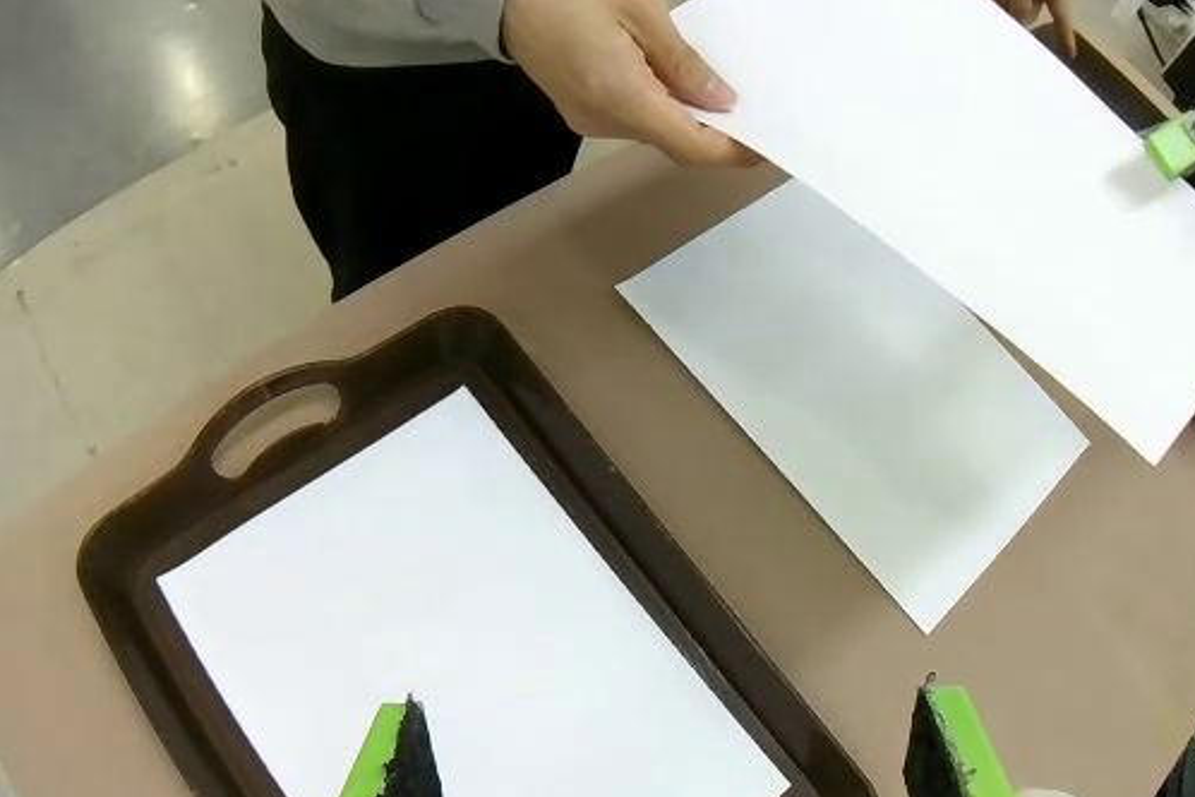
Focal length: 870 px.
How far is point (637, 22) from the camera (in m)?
0.357
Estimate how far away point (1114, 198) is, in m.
0.397
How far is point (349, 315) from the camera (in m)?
0.515
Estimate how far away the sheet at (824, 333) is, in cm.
60.1
